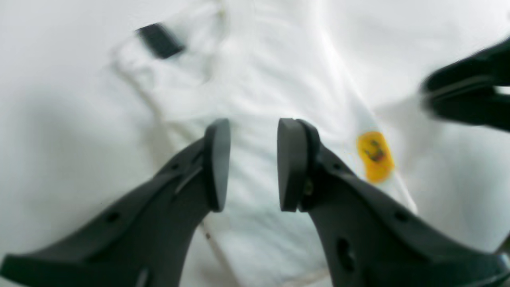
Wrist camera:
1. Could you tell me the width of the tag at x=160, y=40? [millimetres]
25 mm.
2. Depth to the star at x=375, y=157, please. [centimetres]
20.6 cm.
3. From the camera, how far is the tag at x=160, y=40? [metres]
0.208 m.
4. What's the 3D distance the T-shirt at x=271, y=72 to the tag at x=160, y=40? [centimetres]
11.2 cm.
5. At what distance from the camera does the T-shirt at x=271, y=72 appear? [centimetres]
20.8 cm.
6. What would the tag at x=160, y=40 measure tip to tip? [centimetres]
4.1 cm.
